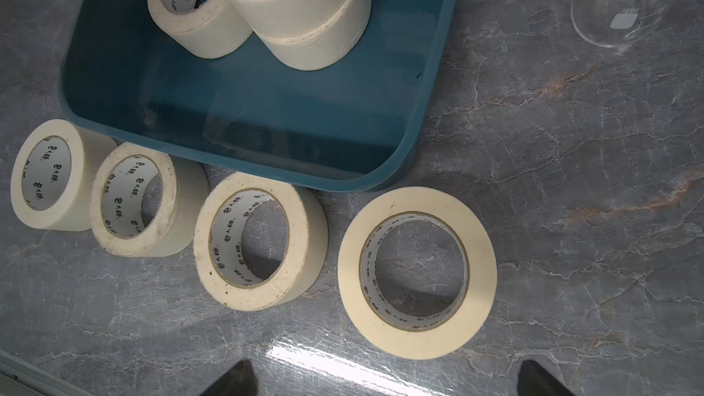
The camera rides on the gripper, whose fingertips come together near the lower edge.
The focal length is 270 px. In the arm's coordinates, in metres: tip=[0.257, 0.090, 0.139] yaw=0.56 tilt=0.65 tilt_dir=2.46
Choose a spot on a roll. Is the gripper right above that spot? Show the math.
Roll: at (234, 285)
Where the gripper would land: (419, 318)
Offset right in the picture ≈ -0.155 m
Offset up in the picture ≈ 0.020 m
Picture right, in the arm's axes = (cos(yaw), sin(yaw)) = (cos(0.56), sin(0.56)) = (0.847, 0.531)
Picture up, in the arm's axes = (-sin(yaw), cos(yaw)) = (-0.531, 0.847)
Move = offset right × picture right + offset up × picture up = -0.155 × (0.847, 0.531) + 0.020 × (-0.531, 0.847) = (-0.142, -0.065) m
New position = tip + move = (0.257, 0.090) + (-0.142, -0.065) = (0.115, 0.025) m
Length of the move = √((-0.142)² + (-0.065)²) = 0.156 m
Lined up (within 0.02 m)? 0.156 ≥ 0.02, so no
